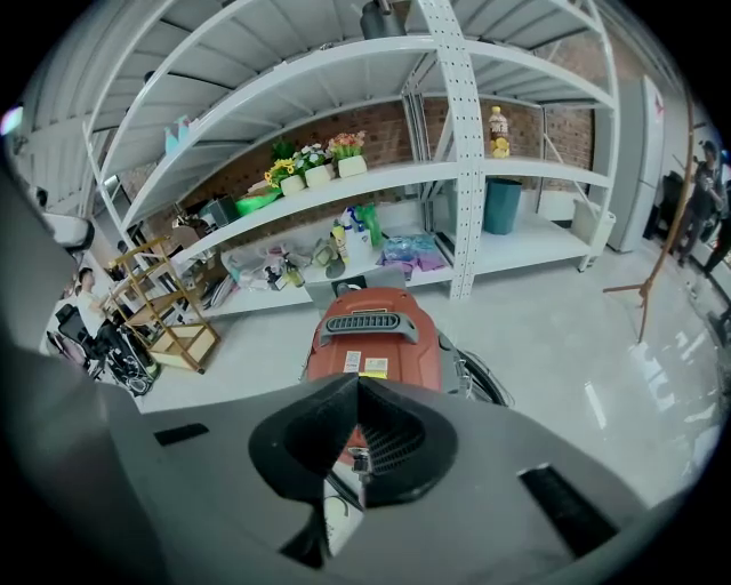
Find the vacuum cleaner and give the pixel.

(377, 337)

